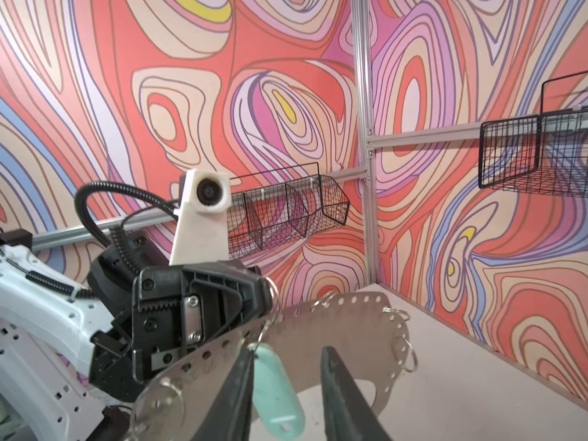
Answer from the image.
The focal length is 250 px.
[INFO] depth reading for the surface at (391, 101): 28 inches
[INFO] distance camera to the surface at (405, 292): 32 inches
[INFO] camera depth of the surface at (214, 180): 8 inches
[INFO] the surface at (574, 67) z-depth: 16 inches
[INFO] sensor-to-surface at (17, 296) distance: 10 inches
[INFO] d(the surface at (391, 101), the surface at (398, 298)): 22 inches
